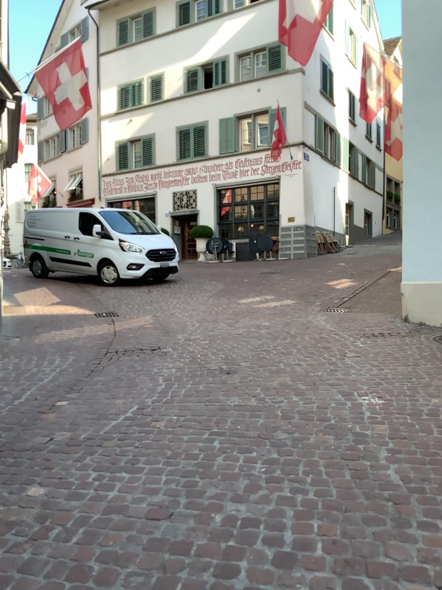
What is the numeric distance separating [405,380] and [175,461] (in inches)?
82.4

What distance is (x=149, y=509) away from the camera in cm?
227

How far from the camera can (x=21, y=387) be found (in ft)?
13.6

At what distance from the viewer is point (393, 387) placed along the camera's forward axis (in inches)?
147

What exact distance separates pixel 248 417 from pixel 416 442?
41.9 inches

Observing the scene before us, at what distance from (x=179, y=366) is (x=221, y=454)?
6.15 ft

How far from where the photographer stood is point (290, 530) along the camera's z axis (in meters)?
2.05

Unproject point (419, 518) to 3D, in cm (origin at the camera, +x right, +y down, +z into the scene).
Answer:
(85, 97, 208)

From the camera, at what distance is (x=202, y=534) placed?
80.9 inches

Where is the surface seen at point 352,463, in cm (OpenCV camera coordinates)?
(69, 90, 258)

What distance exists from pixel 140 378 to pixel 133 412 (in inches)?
32.1

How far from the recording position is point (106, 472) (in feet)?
8.71

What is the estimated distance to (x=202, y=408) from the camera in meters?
3.52

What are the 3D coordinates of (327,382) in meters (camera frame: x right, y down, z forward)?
(0.85, 0.72, 3.92)

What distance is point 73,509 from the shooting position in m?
2.31

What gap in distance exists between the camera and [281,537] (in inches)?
79.2
